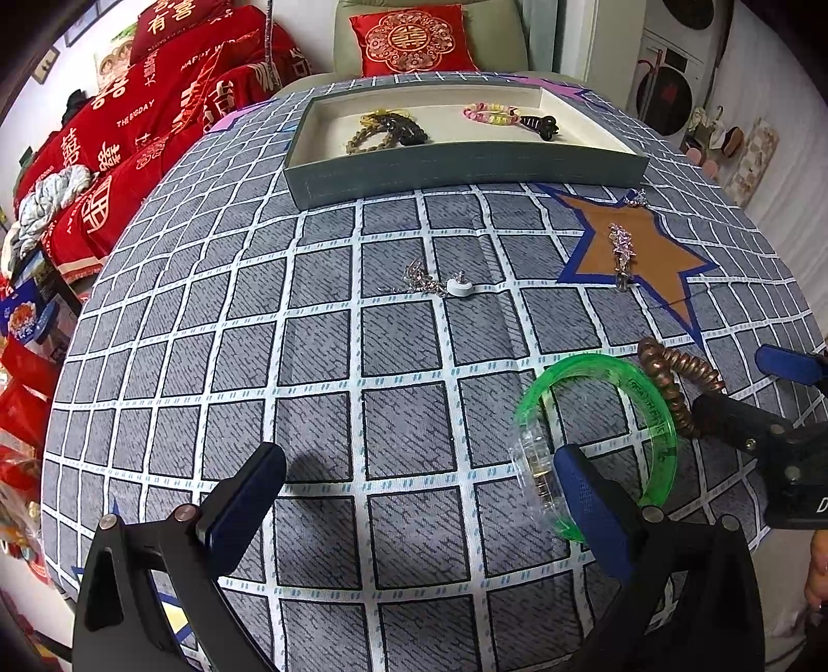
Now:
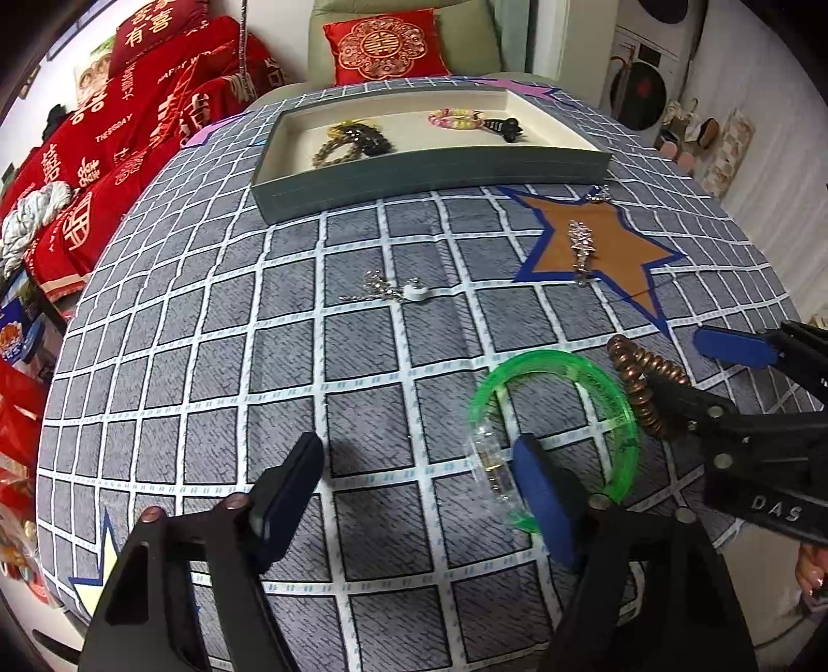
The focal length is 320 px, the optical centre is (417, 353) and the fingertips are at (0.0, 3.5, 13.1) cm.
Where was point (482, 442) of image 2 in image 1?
[531, 447]
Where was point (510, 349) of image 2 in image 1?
[555, 352]
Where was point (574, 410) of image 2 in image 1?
[616, 417]
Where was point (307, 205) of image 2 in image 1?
[341, 192]
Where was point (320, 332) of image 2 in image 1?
[357, 324]
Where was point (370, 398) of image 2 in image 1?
[411, 397]
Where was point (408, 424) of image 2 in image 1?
[450, 425]
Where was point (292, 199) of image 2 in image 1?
[326, 185]
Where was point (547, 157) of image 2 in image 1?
[585, 157]
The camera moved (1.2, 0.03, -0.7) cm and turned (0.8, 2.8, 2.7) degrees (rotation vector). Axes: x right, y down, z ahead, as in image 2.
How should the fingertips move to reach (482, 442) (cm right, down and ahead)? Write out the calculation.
Same point in image 1: (531, 447)
Lens distortion: too large to triangulate
Depth by eye ~ 11.5 cm
Right of the camera = (x - centre x) * depth / focal length = (482 - 417) * 11.5 / 320 = 2.3 cm
Down from the camera = (y - centre y) * depth / focal length = (442 - 353) * 11.5 / 320 = 3.2 cm
From the fingertips = (right, down, depth) - fingertips = (2.3, 3.2, 11.5) - (0.0, 3.5, 13.1) = (2.3, -0.3, -1.6) cm
If I closed now, would that point be between the fingertips? maybe
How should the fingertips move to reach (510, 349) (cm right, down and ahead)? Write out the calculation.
Same point in image 1: (555, 352)
Lens distortion: too large to triangulate
Depth by eye ~ 14.4 cm
Right of the camera = (x - centre x) * depth / focal length = (510 - 417) * 14.4 / 320 = 4.2 cm
Down from the camera = (y - centre y) * depth / focal length = (349 - 353) * 14.4 / 320 = -0.2 cm
From the fingertips = (right, down, depth) - fingertips = (4.2, -0.2, 14.4) - (0.0, 3.5, 13.1) = (4.2, -3.7, 1.3) cm
If I closed now, would that point be between the fingertips? no
